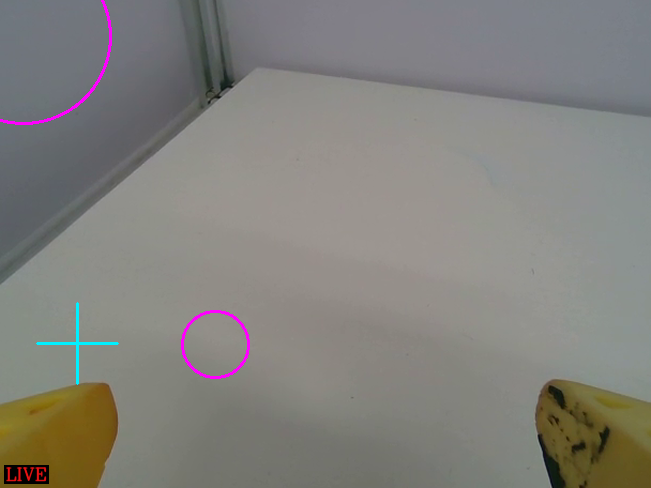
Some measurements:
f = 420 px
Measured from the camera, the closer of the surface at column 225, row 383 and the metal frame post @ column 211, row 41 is the surface at column 225, row 383.
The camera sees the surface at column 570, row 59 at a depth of 0.375 meters.
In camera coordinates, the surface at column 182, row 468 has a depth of 0.162 meters.
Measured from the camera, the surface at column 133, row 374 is 0.191 meters away.
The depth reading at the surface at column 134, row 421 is 0.175 meters.
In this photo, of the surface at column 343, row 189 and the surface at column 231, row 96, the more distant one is the surface at column 231, row 96.
